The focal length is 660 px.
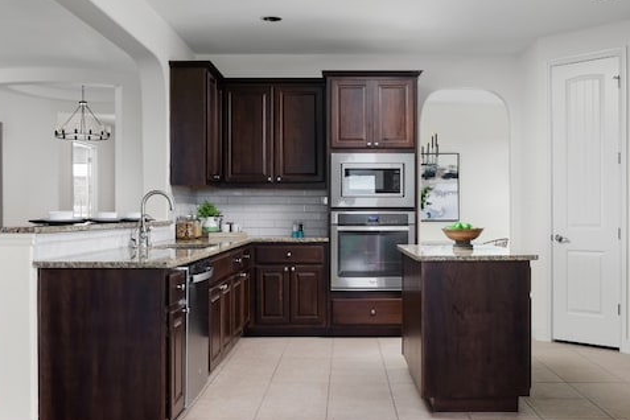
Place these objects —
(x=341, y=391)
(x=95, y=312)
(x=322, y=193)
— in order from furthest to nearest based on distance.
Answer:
(x=322, y=193)
(x=341, y=391)
(x=95, y=312)

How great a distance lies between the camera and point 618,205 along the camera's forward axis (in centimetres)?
521

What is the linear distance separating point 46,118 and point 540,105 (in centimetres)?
704

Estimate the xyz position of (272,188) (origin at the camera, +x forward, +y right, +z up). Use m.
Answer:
(6.38, -0.41, 0.21)

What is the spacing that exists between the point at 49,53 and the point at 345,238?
3.53 metres

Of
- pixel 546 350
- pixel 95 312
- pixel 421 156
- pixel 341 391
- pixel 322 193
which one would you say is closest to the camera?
pixel 95 312

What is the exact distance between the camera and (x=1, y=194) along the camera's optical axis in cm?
919

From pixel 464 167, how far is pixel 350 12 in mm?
4824

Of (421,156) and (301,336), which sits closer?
(301,336)

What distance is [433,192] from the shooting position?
938cm

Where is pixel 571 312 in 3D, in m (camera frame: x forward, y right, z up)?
(5.49, 2.18, -0.87)

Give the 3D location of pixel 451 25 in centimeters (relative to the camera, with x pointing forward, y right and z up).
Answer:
(541, 113, 153)

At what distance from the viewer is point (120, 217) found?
15.0 feet

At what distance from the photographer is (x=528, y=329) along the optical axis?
11.8 ft

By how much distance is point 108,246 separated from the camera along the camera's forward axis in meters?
4.06

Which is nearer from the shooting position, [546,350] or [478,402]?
[478,402]

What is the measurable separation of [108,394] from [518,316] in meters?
2.17

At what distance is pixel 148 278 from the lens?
3.17 meters

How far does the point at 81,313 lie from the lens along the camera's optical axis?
3181 mm

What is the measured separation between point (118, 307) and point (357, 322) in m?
3.07

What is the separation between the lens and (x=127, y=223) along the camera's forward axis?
418cm

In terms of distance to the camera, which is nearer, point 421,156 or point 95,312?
point 95,312

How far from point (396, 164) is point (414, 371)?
2316 millimetres
